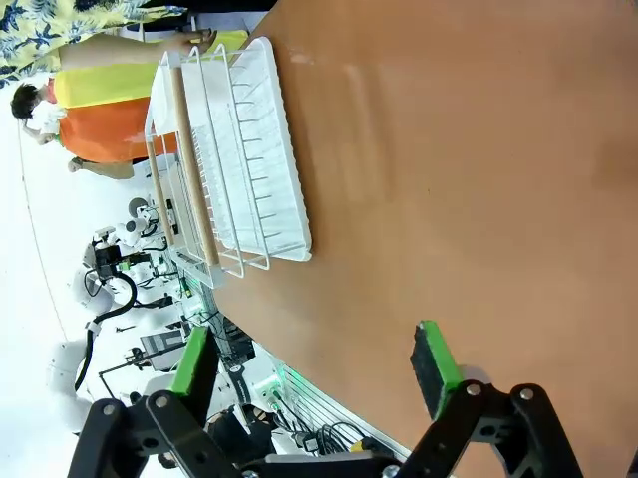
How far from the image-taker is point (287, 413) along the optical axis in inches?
44.41

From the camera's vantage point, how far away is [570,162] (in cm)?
18.2

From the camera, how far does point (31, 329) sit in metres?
2.906

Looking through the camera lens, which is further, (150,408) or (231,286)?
(231,286)

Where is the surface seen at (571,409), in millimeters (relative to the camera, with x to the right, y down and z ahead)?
(194, 126, 209)

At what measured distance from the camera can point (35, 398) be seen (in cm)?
274.9

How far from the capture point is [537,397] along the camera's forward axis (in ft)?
0.295

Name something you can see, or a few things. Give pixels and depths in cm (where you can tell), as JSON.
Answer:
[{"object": "table", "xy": [449, 149], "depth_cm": 26.4}, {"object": "rack", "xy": [234, 160]}]

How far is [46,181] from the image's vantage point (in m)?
3.057

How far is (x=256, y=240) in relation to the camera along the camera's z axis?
67.9 centimetres

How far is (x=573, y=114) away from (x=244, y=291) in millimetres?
790

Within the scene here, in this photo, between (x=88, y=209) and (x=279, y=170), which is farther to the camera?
(x=88, y=209)

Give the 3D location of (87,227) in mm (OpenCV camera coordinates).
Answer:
(-2583, -206, 3434)

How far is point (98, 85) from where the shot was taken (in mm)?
1779

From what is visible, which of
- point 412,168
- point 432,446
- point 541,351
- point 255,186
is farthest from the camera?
point 255,186

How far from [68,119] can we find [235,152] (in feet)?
7.478

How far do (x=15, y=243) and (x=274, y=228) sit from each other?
3.878 meters

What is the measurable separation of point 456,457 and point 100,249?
1.109 meters
